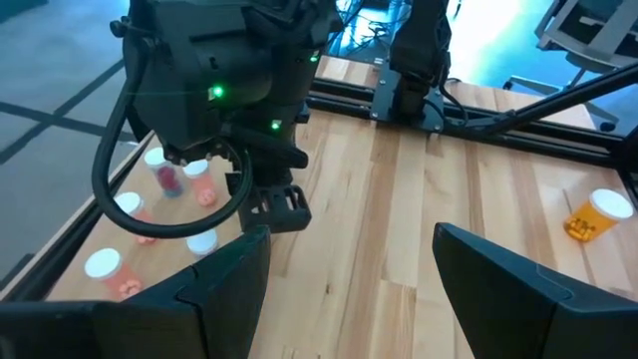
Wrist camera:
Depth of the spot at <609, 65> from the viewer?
162.5 centimetres
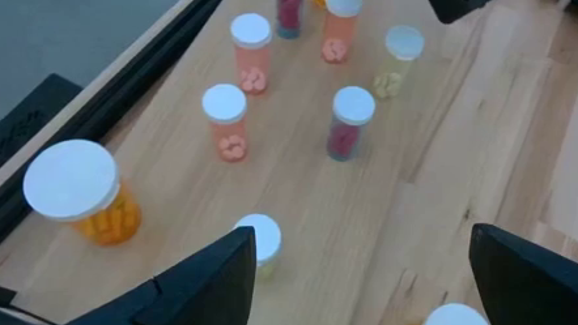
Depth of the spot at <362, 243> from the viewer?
29.2 centimetres
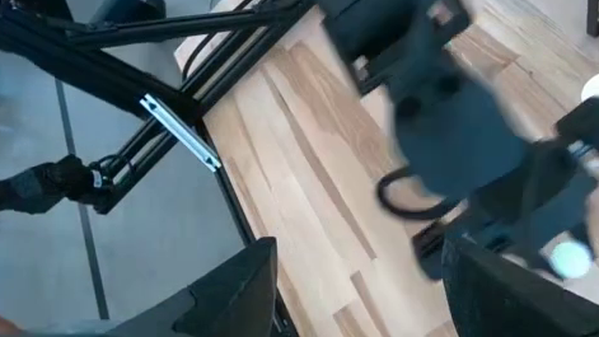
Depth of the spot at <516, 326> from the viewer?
6.8 centimetres
